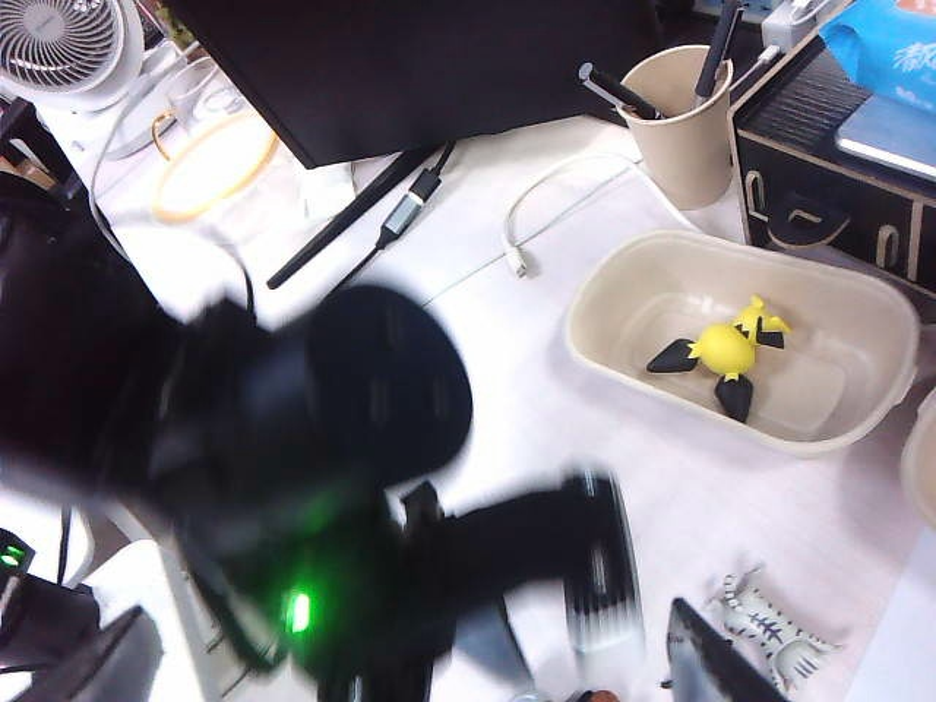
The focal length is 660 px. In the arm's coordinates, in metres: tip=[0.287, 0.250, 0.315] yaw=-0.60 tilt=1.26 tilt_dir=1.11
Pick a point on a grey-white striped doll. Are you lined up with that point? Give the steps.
Grey-white striped doll: pixel (762, 623)
Spot straight below the gripper: below the picture
Error right in the picture ≈ 0.042 m
Error up in the picture ≈ 0.072 m
Picture right, in the arm's axes = (cos(yaw), sin(yaw)) = (cos(-0.60), sin(-0.60)) = (0.825, -0.565)
Picture up, in the arm's axes = (-sin(yaw), cos(yaw)) = (0.565, 0.825)
Move = error right × picture right + error up × picture up = 0.042 × (0.825, -0.565) + 0.072 × (0.565, 0.825) = (0.075, 0.036) m
Target = tip + move = (0.287, 0.250) + (0.075, 0.036) = (0.362, 0.286) m
Length of the move = √(0.075² + 0.036²) = 0.083 m
Lined up (within 0.02 m)? 0.083 ≥ 0.02, so no
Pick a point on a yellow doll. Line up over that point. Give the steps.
Yellow doll: pixel (724, 351)
Spot straight below the gripper: below the picture
Error right in the picture ≈ 0.056 m
Error up in the picture ≈ 0.220 m
Picture right, in the arm's axes = (cos(yaw), sin(yaw)) = (cos(-0.60), sin(-0.60)) = (0.825, -0.565)
Picture up, in the arm's axes = (-sin(yaw), cos(yaw)) = (0.565, 0.825)
Move = error right × picture right + error up × picture up = 0.056 × (0.825, -0.565) + 0.220 × (0.565, 0.825) = (0.170, 0.150) m
Target = tip + move = (0.287, 0.250) + (0.170, 0.150) = (0.457, 0.400) m
Length of the move = √(0.170² + 0.150²) = 0.227 m
Already lined up (within 0.02 m)? 0.227 ≥ 0.02, so no
